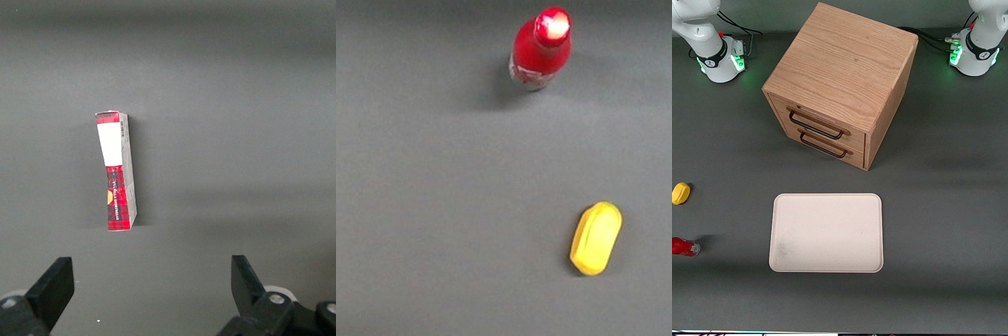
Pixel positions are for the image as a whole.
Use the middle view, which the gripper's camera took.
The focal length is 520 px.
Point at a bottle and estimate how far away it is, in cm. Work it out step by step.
Location: (542, 47)
Edges: (517, 33), (567, 58)
Apparent span = sqrt((567 - 517)^2 + (58 - 33)^2) = 56 px
Real span: about 5.0 cm
Depth = focal length * real span / apparent span = 520 * 5.0 / 56 = 46.4 cm
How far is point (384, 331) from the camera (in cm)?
61.6
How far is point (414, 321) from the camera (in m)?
0.615
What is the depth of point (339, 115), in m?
0.582
